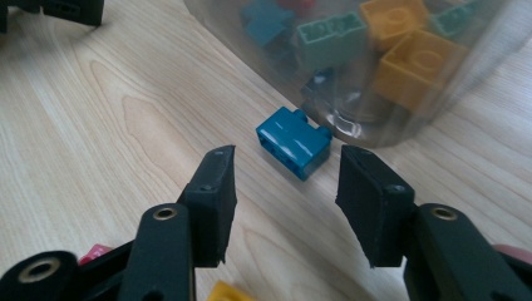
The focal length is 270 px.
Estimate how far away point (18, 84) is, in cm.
21.4
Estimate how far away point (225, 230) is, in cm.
8.0
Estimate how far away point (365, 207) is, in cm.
7.8
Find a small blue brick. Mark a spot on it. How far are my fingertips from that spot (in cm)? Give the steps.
Where the fingertips would meet: pixel (286, 166), depth ≈ 11.2 cm
Small blue brick: pixel (292, 139), depth ≈ 12.6 cm
Ahead = object depth − fingertip depth = 12.6 − 11.2 = 1.4 cm
Right of the fingertips ≈ 0.4 cm
Down from the fingertips ≈ -1.1 cm
Distance = √(ahead² + right² + down²) = √(1.4² + 0.4² + (-1.1)²) = 1.8 cm
